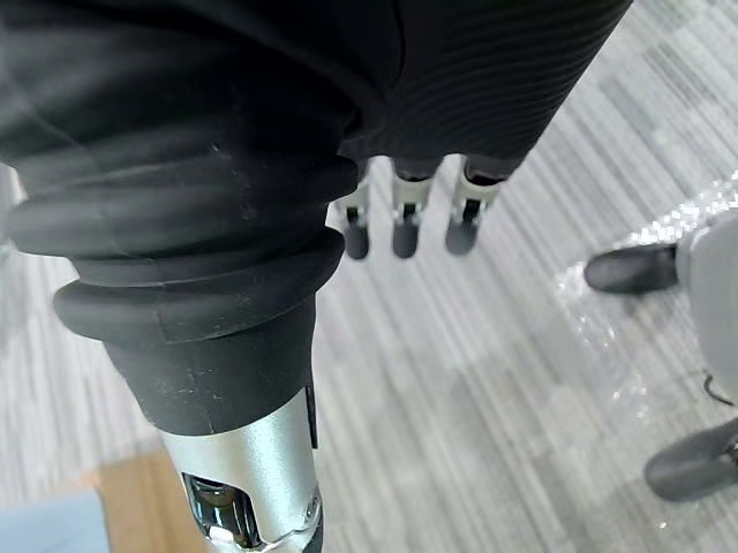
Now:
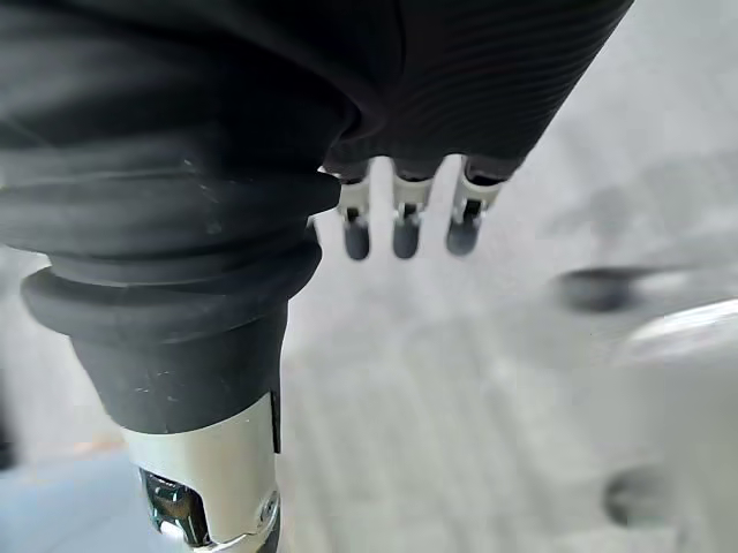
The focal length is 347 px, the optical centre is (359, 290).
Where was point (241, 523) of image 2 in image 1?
on the gripper
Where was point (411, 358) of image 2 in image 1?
[339, 376]
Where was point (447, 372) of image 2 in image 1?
[372, 385]
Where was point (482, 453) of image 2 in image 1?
[410, 463]
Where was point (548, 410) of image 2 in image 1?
[460, 410]
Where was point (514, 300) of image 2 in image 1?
[418, 309]
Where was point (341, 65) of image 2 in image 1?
on the gripper
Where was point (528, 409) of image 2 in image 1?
[443, 411]
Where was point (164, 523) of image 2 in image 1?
on the gripper
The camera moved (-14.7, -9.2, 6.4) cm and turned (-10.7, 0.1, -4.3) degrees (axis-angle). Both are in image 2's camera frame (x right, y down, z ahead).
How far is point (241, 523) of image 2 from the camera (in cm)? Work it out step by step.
Match in image 1: it moves with the camera, so can't triangulate
Depth ≈ 8.8 cm
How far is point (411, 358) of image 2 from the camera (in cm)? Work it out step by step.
Match in image 1: (339, 376)
Lens distortion: small
With the camera's turn undone = (339, 376) rotated by (10.7, -0.1, 4.3) degrees = (335, 308)
Shift in x = 335 − 411 = -76 px
Pixels from centre = 335 − 359 = -24 px
Depth = (focal length × move right − pixels from centre × move ahead) / shift = (347 × (-14.7) − (-24) × 6.4) / (-76) = (-5100.9 − (-153.6)) / (-76) = -4947.3 / (-76) = 65.1 cm
